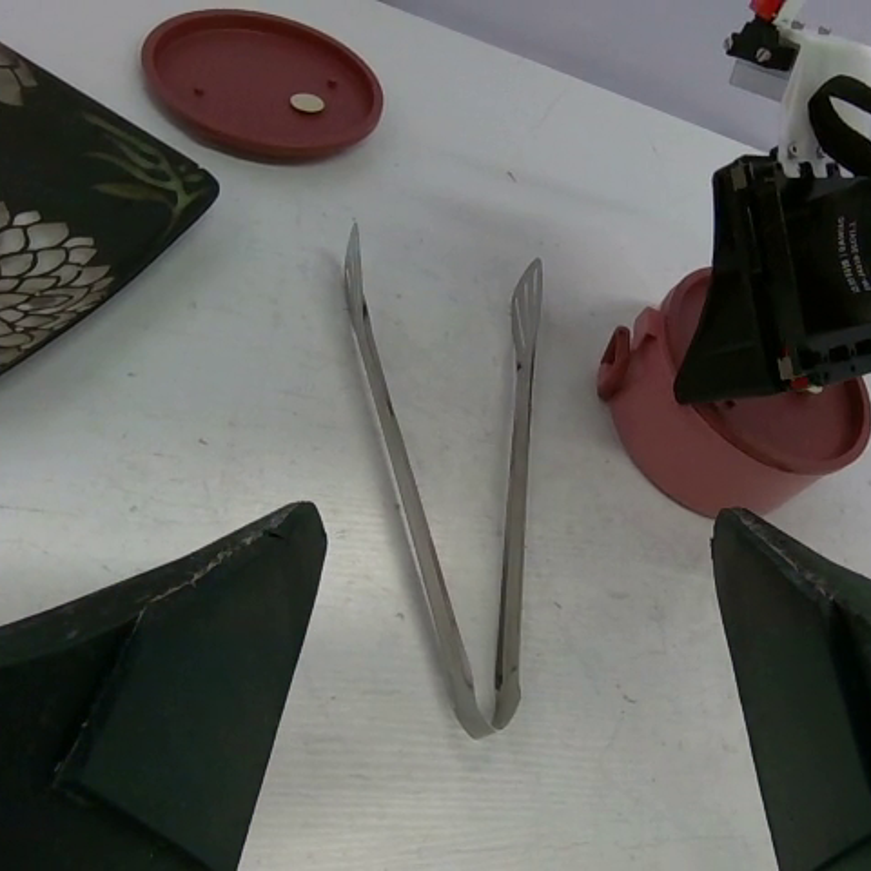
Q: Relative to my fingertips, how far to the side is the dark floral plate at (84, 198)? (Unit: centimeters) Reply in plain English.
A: The sideways correction needed to align the end effector with the dark floral plate at (84, 198) is 23 centimeters left.
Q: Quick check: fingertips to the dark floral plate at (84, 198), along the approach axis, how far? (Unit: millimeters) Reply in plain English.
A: The remaining forward travel before the fingers are even with the dark floral plate at (84, 198) is 240 millimeters.
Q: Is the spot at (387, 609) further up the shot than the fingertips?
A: No.
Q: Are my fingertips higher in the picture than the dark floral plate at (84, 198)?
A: No.
